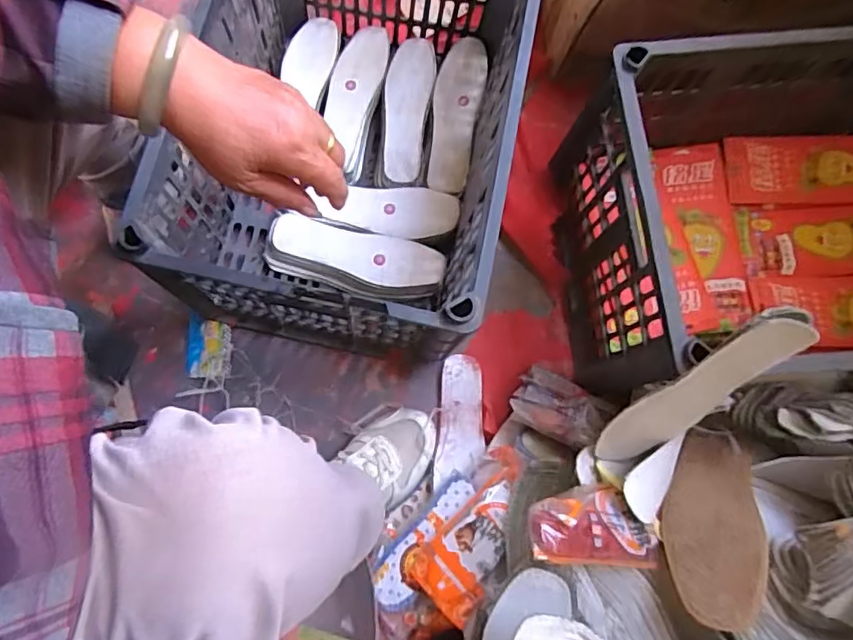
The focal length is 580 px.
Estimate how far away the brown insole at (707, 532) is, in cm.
53.8
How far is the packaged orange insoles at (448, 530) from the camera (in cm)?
64.7
